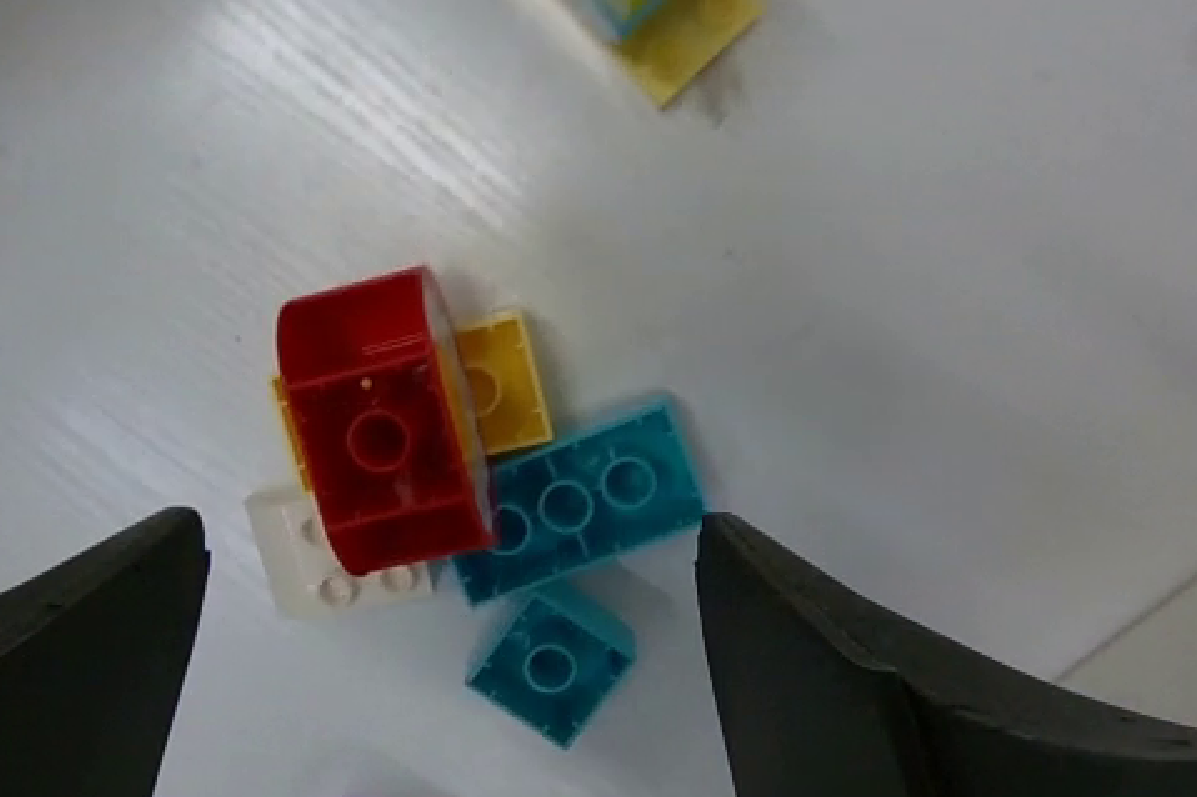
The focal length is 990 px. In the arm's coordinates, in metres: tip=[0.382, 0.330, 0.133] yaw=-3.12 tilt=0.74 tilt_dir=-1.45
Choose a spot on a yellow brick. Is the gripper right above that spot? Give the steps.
Yellow brick: pixel (498, 358)
Going straight down, the gripper lands at: (485, 460)
Offset right in the image ≈ 0.000 m
Offset up in the image ≈ 0.019 m
Image right, in the arm's axes = (cos(yaw), sin(yaw)) = (cos(-3.12), sin(-3.12)) = (-1.000, -0.022)
Image up, in the arm's axes = (-sin(yaw), cos(yaw)) = (0.022, -1.000)
Move = offset right * image right + offset up * image up = 0.000 * (-1.000, -0.022) + 0.019 * (0.022, -1.000) = (0.000, -0.019) m
Target = tip + move = (0.382, 0.330) + (0.000, -0.019) = (0.382, 0.311) m
Distance to move = sqrt(0.000^2 + (-0.019)^2) = 0.019 m
Lined up (within 0.02 m)? 0.019 < 0.02, so yes
